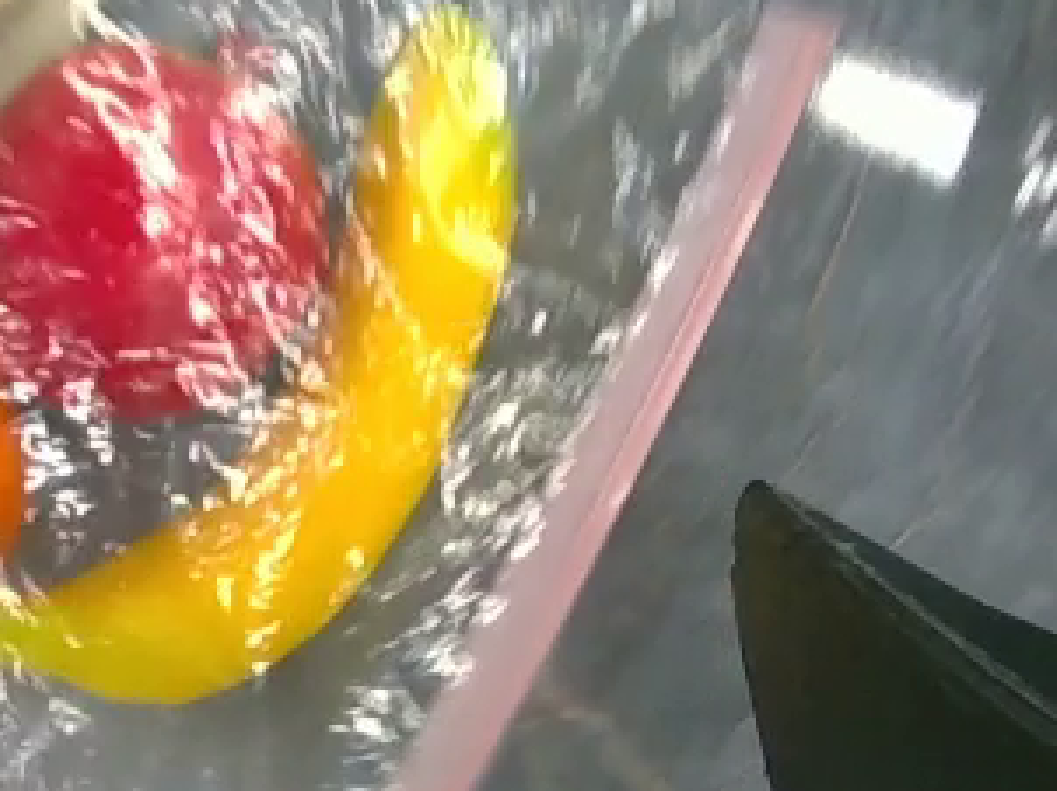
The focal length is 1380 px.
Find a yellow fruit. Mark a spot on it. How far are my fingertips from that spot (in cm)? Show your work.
Where the fingertips would meet: at (333, 530), depth ≈ 14.9 cm
Yellow fruit: at (201, 607), depth ≈ 26.7 cm
Ahead = object depth - fingertip depth = 26.7 - 14.9 = 11.8 cm
Right of the fingertips ≈ -2.7 cm
Down from the fingertips ≈ 3.0 cm
Distance = sqrt(ahead^2 + right^2 + down^2) = sqrt(11.8^2 + (-2.7)^2 + 3.0^2) = 12.5 cm
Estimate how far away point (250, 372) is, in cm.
26.4
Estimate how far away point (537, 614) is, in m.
0.273
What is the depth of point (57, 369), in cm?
25.7
